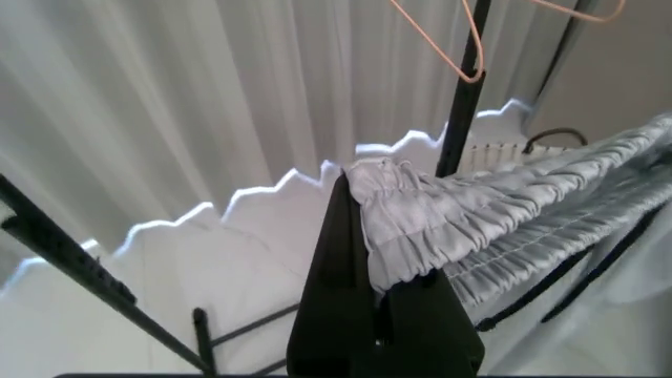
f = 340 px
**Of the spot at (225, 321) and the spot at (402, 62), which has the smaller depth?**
The spot at (225, 321), I think.

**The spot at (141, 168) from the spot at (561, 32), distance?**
~1774 mm

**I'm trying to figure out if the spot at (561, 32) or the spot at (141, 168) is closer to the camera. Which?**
The spot at (141, 168).

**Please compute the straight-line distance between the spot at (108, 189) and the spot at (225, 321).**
Just about 611 mm.

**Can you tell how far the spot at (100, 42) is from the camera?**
Approximately 866 mm.

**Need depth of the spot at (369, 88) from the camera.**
About 1301 mm from the camera.

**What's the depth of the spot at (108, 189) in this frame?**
About 1171 mm.

